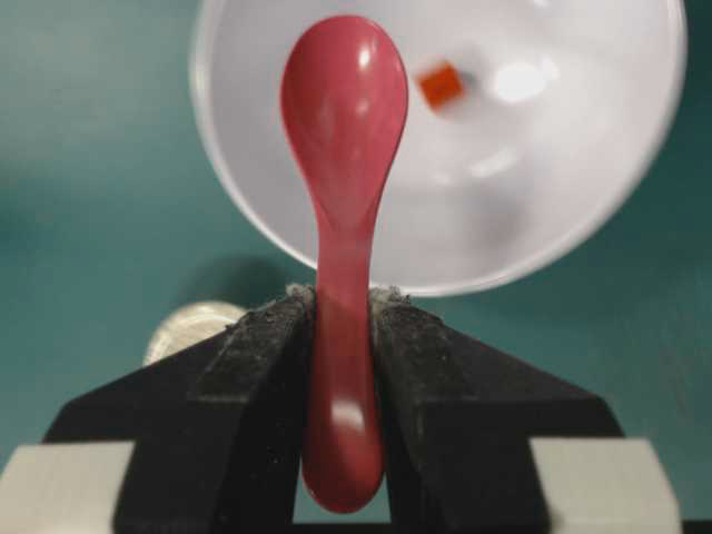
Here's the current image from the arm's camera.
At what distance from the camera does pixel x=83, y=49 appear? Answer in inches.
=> About 13.2 inches.
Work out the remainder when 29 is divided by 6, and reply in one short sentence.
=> The remainder is 5.
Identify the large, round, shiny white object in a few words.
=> A white bowl
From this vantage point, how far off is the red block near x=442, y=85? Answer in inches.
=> About 10.8 inches.
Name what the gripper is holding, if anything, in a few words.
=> A red spoon
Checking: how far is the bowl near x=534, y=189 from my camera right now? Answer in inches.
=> About 10.3 inches.
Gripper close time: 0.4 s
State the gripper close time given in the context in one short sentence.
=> The gripper close time is 0.4 s.
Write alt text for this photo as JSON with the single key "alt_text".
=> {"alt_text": "A black gripper holds a red spoon above a white bowl with a small orange block in it, on a green surface."}
